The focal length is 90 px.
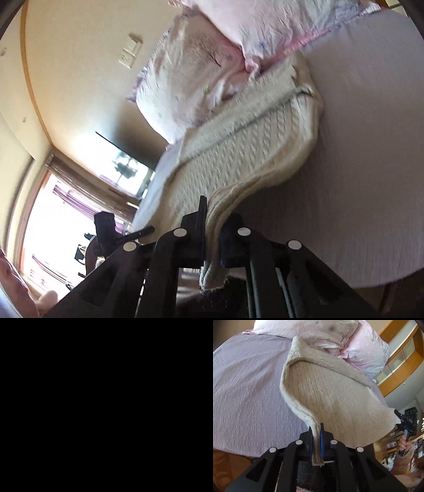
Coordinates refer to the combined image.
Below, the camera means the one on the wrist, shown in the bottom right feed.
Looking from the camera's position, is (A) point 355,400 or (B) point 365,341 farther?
(B) point 365,341

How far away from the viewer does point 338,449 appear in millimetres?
67

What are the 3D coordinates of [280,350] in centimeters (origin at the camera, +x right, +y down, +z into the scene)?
(-12.6, -18.4, 22.2)

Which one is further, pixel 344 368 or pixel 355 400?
pixel 344 368

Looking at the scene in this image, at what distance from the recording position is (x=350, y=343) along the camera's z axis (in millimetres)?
420

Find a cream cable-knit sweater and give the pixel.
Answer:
(331, 397)

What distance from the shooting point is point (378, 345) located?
0.385 meters

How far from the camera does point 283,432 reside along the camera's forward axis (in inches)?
4.86

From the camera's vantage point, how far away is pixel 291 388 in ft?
0.544

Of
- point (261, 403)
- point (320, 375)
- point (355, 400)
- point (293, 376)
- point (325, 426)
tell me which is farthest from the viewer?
point (355, 400)

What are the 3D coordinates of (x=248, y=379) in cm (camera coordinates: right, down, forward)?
(-14.2, -5.3, 12.5)

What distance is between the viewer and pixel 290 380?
175 millimetres

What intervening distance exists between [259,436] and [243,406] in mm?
60

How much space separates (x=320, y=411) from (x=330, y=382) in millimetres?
114

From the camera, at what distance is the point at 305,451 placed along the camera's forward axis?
70 mm

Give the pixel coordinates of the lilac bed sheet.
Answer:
[240, 383]

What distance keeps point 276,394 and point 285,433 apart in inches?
2.96

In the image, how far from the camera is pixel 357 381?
14.58 inches
